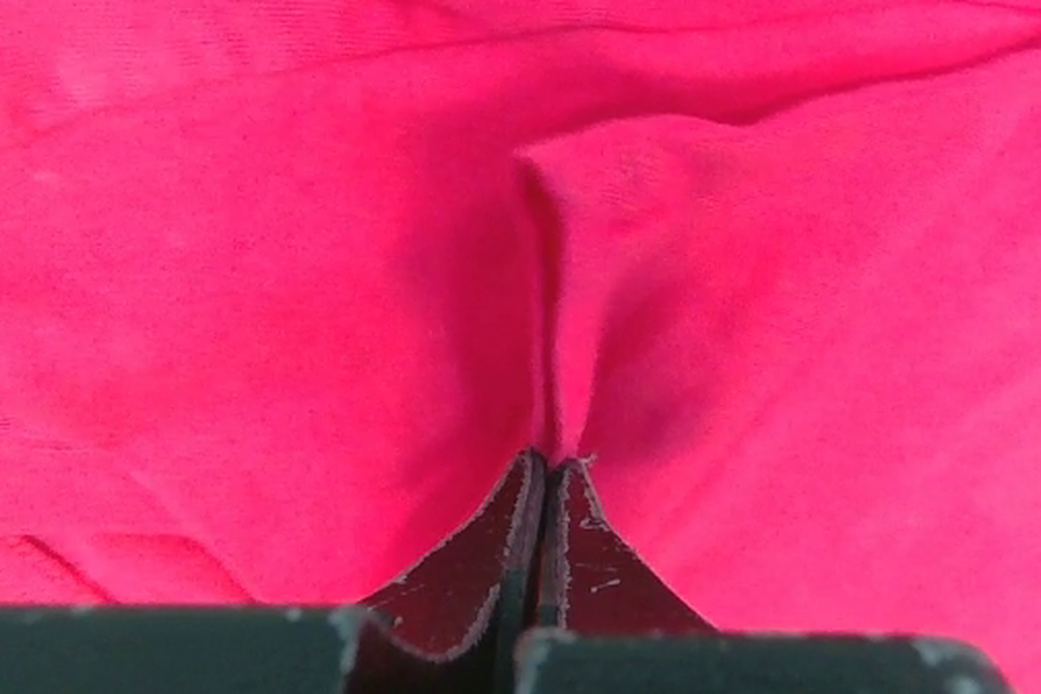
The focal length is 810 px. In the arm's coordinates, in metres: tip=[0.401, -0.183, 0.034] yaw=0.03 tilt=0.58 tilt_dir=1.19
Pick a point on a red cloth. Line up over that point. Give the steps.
Red cloth: at (816, 205)
Going straight down, the gripper lands at: (541, 447)
Gap right in the picture: about 0.053 m
Gap up in the picture: about 0.046 m
Picture right, in the arm's axes = (cos(yaw), sin(yaw)) = (cos(0.03), sin(0.03)) = (1.000, 0.030)
Picture up, in the arm's axes = (-sin(yaw), cos(yaw)) = (-0.030, 1.000)
Move = gap right * picture right + gap up * picture up = 0.053 * (1.000, 0.030) + 0.046 * (-0.030, 1.000) = (0.052, 0.048) m
New position = tip + move = (0.401, -0.183) + (0.052, 0.048) = (0.453, -0.135) m
Distance to move = sqrt(0.052^2 + 0.048^2) = 0.071 m
Lined up before moving (within 0.02 m)? 0.071 >= 0.02, so no
